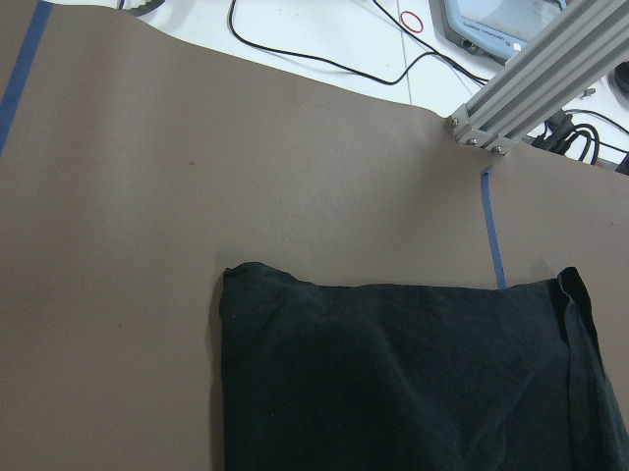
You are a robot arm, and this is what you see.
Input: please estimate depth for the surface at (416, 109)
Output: 45.3 centimetres
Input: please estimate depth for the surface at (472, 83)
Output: 70.1 centimetres
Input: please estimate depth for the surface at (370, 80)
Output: 61.1 centimetres
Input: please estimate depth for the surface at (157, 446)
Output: 25.3 centimetres
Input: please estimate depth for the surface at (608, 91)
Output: 85.9 centimetres
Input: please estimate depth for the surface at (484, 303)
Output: 38.5 centimetres
